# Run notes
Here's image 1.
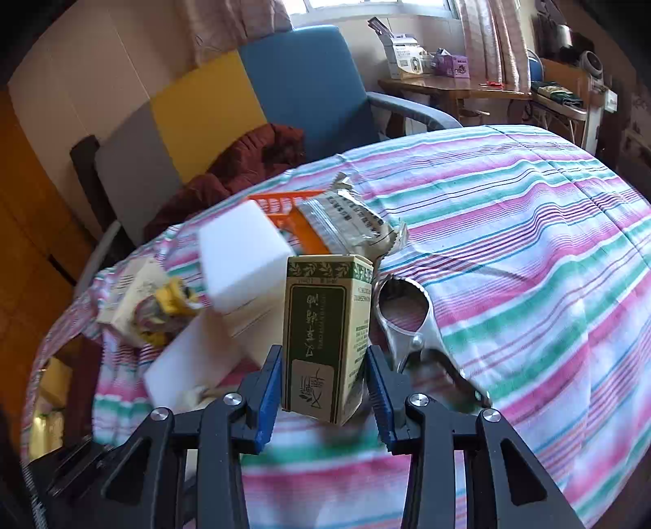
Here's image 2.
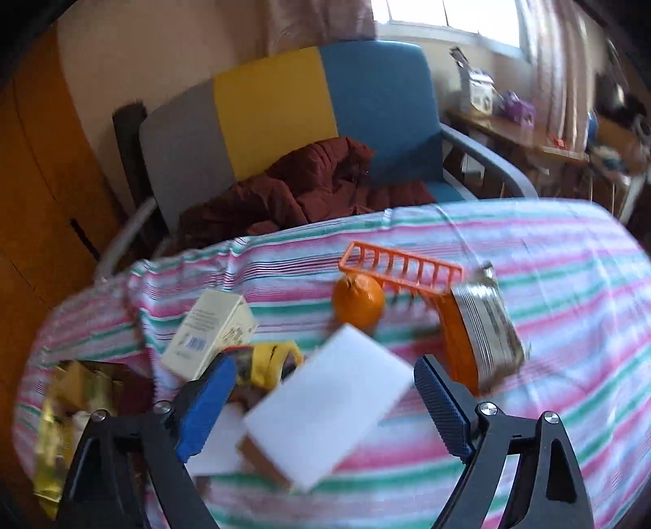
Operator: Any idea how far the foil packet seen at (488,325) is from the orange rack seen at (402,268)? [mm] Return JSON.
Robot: {"value_mm": 141}
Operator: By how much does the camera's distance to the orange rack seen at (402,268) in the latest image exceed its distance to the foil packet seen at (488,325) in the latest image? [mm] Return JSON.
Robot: {"value_mm": 127}
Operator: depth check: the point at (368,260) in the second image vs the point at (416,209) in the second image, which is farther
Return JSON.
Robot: {"value": "point at (416,209) in the second image"}
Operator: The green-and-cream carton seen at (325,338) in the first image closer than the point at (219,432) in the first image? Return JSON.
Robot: {"value": false}
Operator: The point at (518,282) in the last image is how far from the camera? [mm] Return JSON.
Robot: {"value_mm": 242}
